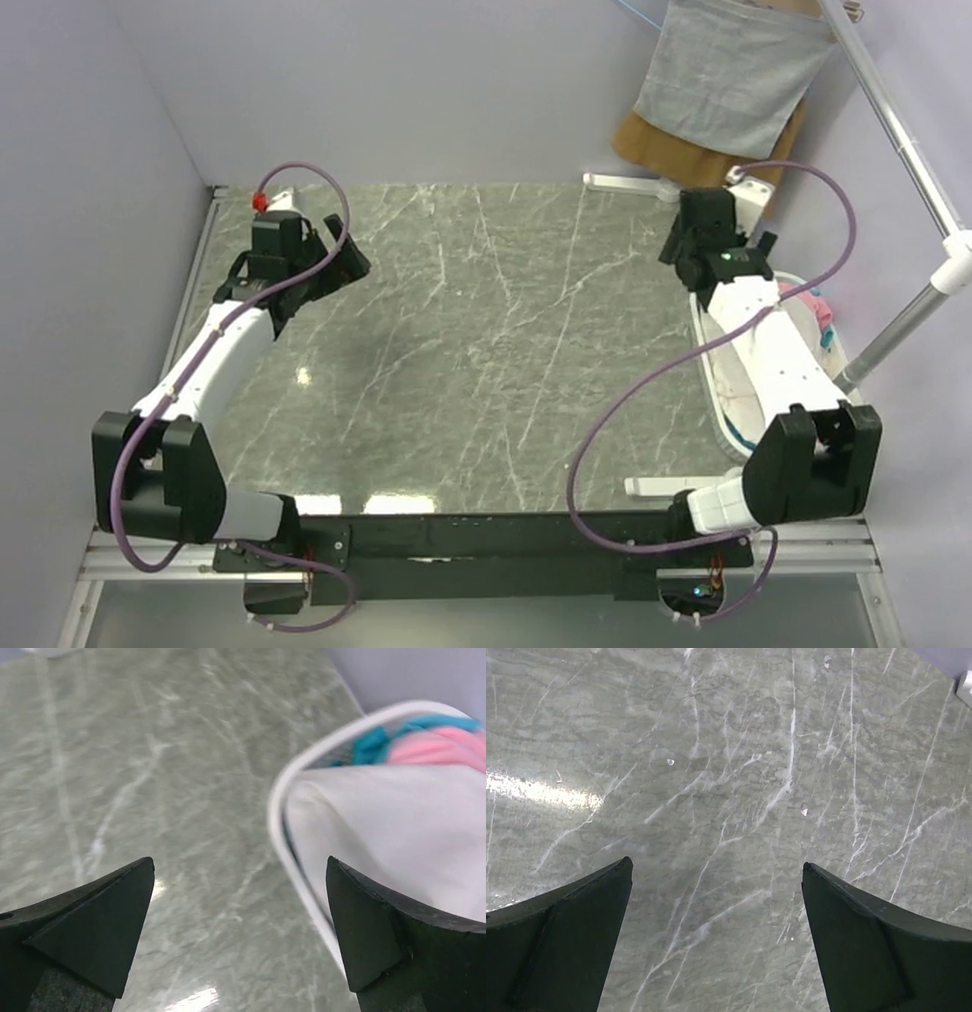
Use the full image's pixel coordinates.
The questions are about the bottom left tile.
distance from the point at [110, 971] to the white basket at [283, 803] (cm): 21
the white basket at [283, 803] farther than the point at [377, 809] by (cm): 4
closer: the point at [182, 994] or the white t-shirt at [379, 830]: white t-shirt at [379, 830]
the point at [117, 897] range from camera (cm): 11
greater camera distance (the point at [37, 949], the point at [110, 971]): point at [110, 971]
